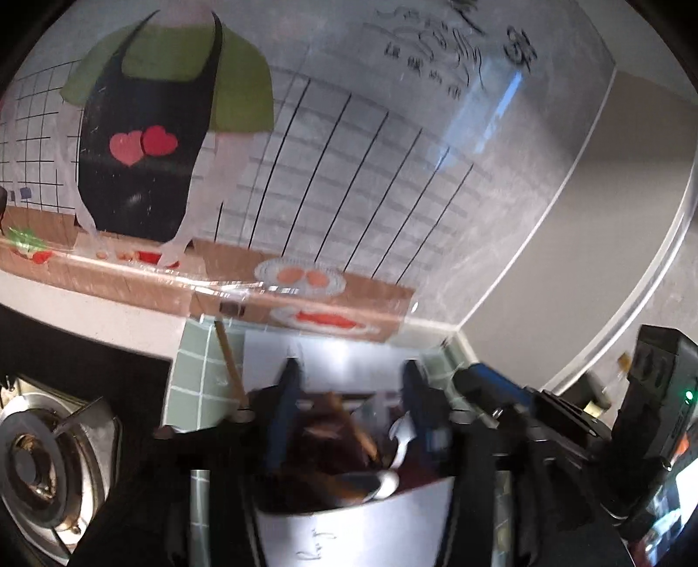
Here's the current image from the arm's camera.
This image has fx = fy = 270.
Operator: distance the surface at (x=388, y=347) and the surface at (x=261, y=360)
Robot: 21.5 cm.
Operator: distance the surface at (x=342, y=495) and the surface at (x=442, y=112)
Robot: 34.1 cm.
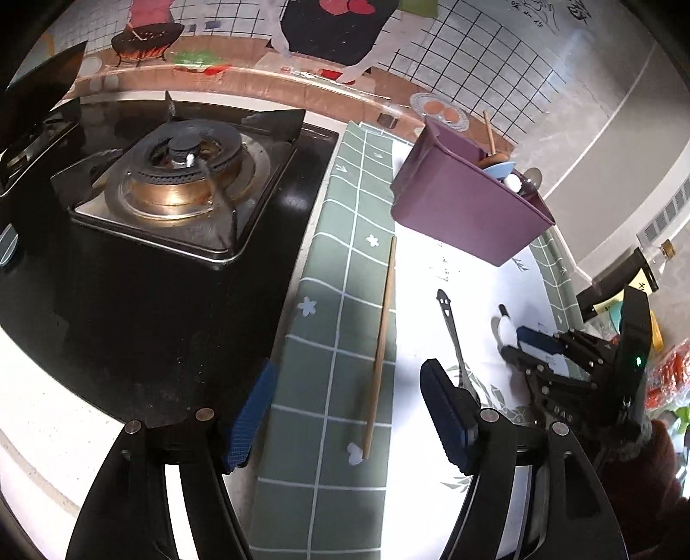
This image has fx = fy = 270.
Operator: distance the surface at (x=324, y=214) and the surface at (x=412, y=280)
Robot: 10.3 cm.
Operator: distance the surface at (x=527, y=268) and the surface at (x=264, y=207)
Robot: 39.6 cm.
